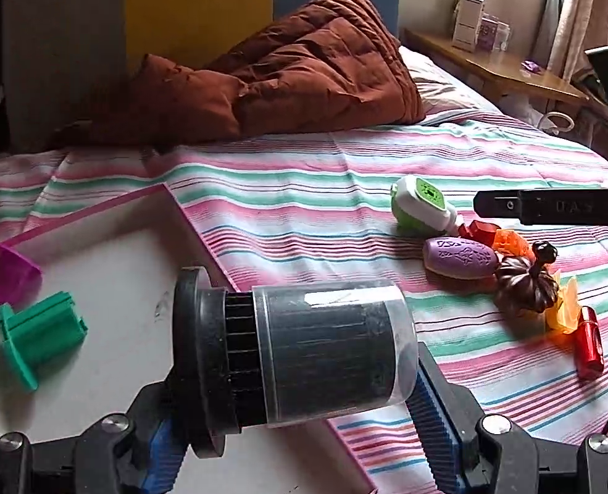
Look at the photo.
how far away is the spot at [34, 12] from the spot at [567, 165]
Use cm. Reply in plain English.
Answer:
Roughly 125.9 centimetres.
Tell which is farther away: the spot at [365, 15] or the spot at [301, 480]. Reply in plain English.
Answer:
The spot at [365, 15] sits farther back.
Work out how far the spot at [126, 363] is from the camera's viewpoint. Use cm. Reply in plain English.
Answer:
22.4 centimetres.
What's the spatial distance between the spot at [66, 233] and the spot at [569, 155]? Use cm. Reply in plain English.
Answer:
Roughly 79.8 centimetres in a straight line.
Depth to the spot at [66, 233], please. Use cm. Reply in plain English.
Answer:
Maybe 28.7 centimetres.
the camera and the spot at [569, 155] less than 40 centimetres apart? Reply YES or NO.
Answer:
NO
